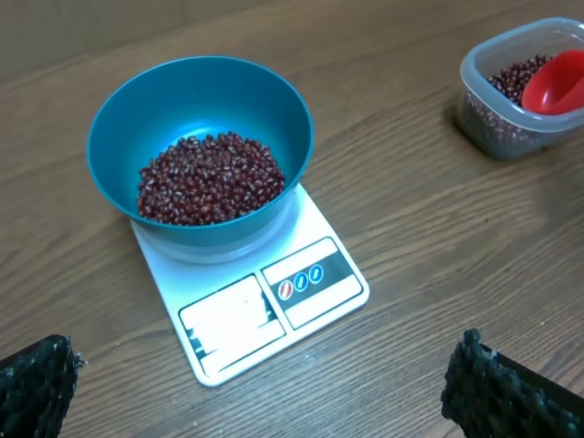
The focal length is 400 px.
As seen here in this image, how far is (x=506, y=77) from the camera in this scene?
432 millimetres

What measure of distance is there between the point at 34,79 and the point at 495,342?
56.6 cm

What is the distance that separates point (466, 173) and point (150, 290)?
1.075ft

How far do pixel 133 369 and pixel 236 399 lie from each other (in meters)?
0.084

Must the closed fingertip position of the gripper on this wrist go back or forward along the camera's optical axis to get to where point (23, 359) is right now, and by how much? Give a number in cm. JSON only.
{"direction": "back", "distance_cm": 1.9}

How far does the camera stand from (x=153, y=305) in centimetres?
32.5

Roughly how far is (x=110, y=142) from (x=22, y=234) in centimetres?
14.2

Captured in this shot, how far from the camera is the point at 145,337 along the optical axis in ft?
1.023

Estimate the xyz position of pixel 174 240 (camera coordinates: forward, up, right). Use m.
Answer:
(0.279, -0.015, -0.084)

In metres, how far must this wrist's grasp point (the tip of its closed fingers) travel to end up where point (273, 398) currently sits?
0.223

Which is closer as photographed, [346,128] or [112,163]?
[112,163]

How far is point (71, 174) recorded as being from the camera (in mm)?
392

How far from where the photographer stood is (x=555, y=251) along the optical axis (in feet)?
1.213

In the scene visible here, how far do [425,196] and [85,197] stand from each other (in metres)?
0.334

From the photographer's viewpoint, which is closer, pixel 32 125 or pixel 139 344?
pixel 139 344

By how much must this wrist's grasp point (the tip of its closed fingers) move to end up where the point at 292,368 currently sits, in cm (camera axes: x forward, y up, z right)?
(21.1, -8.1, 0.7)

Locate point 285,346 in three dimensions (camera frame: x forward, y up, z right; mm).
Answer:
(301, -97, -6)

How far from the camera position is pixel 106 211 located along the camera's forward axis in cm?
37.1

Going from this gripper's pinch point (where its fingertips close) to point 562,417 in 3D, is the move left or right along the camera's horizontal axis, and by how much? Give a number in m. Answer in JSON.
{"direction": "right", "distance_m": 0.050}

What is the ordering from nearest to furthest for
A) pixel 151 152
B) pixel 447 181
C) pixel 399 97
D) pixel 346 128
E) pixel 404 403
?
pixel 404 403 < pixel 151 152 < pixel 447 181 < pixel 346 128 < pixel 399 97

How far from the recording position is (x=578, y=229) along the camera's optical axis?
38.3 centimetres

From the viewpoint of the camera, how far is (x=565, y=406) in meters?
0.066

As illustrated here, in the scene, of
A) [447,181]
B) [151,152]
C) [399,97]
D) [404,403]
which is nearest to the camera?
[404,403]

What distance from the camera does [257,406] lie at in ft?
0.952

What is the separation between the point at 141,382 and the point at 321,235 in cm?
18.5

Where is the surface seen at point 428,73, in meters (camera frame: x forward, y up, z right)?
(0.491, 0.177, 0.166)

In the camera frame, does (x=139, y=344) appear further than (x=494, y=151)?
No
